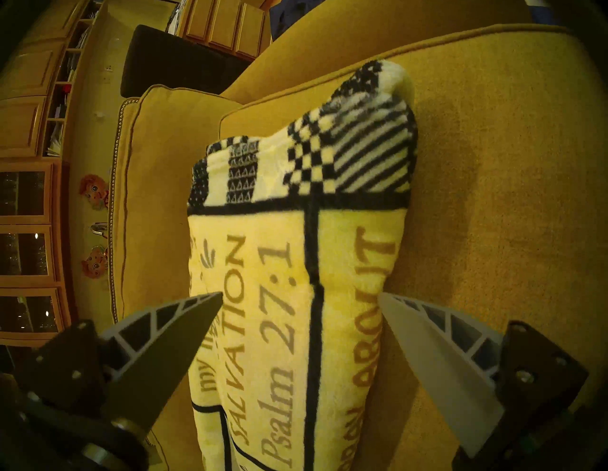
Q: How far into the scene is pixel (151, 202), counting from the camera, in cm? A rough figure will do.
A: 50 centimeters.
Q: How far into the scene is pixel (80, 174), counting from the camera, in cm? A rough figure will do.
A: 149 centimeters.
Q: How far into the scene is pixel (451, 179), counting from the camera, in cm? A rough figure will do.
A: 16 centimeters.
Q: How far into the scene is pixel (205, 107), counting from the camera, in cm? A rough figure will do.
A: 52 centimeters.
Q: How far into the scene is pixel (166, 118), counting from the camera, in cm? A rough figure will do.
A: 49 centimeters.
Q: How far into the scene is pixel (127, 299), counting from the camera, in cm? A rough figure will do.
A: 53 centimeters.
